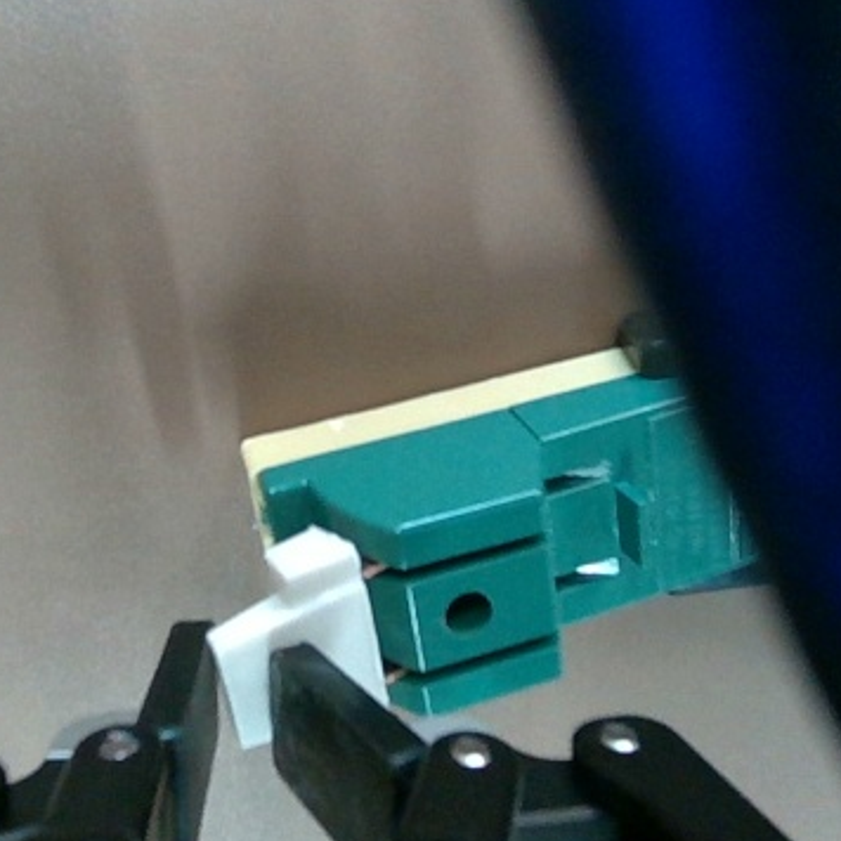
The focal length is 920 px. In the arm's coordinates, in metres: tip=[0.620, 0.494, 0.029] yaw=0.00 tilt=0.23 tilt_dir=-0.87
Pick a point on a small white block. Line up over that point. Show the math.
Small white block: pixel (320, 603)
Going straight down, the gripper lands at: (252, 681)
Gap right in the image ≈ 0.011 m
Gap up in the image ≈ 0.020 m
Image right, in the arm's axes = (cos(yaw), sin(yaw)) = (cos(0.00), sin(0.00)) = (1.000, 0.000)
Image up, in the arm's axes = (-sin(yaw), cos(yaw)) = (0.000, 1.000)
Move = gap right · image right + gap up · image up = 0.011 · (1.000, 0.000) + 0.020 · (0.000, 1.000) = (0.011, 0.020) m
New position = tip + move = (0.620, 0.494) + (0.011, 0.020) = (0.631, 0.514) m
Distance to move = √(0.011² + 0.020²) = 0.023 m
Lined up already (within 0.02 m)? 0.023 ≥ 0.02, so no
